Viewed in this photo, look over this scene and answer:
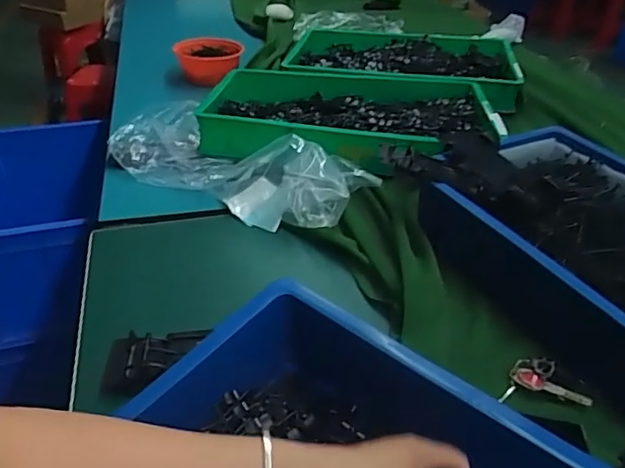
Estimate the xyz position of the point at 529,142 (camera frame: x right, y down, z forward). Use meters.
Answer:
(0.333, -0.140, 0.842)

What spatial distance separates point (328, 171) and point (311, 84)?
41.6 cm

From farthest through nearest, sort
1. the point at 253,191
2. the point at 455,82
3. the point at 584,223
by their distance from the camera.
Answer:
the point at 455,82 → the point at 253,191 → the point at 584,223

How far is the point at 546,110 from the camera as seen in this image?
113.2 cm

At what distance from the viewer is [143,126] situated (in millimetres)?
1119

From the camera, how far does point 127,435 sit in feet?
1.037

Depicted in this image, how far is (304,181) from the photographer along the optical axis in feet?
2.822

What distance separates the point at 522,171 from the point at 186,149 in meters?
0.586

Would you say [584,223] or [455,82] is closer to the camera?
[584,223]

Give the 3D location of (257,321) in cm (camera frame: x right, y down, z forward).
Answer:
(-5.3, 8.5, 53.1)

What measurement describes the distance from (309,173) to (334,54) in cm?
64.5

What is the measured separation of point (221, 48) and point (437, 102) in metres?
0.588

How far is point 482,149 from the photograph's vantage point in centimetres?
80.5

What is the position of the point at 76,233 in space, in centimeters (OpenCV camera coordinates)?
(-45.1, -0.1, 104.8)

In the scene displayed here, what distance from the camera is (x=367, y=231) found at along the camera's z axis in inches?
31.92

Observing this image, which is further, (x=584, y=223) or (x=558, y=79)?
(x=558, y=79)

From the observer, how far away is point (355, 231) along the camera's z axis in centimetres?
81.7

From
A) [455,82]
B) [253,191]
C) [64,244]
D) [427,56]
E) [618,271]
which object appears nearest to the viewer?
[618,271]

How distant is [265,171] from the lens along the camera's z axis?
92.9 centimetres

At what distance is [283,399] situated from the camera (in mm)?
538

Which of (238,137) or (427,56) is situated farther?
(427,56)

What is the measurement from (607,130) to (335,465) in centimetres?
99.9

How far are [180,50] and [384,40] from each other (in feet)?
1.707
